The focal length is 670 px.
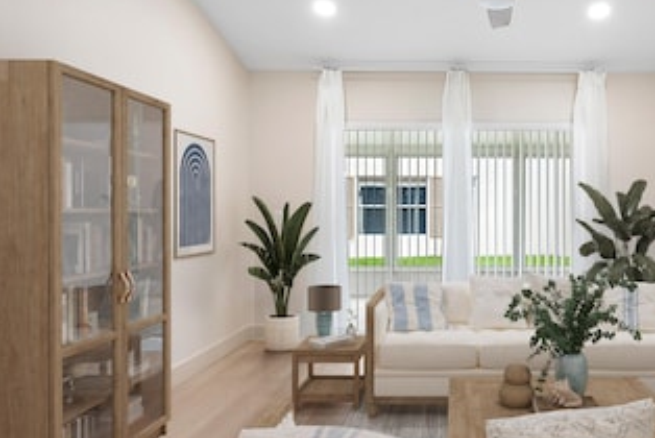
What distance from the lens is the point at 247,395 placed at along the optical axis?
4769mm

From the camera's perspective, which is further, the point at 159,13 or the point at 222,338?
the point at 222,338

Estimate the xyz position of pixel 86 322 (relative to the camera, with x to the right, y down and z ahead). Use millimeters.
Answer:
(-1072, 476, 3352)

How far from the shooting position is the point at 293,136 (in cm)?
667

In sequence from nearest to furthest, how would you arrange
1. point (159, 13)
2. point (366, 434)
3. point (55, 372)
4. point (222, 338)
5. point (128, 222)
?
point (366, 434) → point (55, 372) → point (128, 222) → point (159, 13) → point (222, 338)

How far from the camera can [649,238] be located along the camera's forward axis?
5213 mm

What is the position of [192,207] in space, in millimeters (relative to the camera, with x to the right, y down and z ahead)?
(-990, -88, 5440)

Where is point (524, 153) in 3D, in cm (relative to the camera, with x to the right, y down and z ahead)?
(196, -65, 638)

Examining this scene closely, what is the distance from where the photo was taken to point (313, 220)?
21.5ft

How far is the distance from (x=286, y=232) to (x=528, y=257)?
7.86ft

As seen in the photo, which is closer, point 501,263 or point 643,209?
point 643,209

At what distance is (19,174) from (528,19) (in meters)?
3.99

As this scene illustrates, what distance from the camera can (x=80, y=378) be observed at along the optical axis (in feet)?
10.9

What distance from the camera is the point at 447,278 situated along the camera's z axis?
636 cm

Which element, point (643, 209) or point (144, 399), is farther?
point (643, 209)

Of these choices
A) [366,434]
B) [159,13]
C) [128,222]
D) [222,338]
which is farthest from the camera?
[222,338]

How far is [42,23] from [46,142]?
955mm

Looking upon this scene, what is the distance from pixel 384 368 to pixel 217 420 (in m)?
1.05

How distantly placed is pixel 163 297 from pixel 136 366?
1.46 feet

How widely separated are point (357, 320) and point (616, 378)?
3250mm

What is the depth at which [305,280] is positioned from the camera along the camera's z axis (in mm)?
6540

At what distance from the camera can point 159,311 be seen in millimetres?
4074

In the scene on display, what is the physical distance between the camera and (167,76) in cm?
503
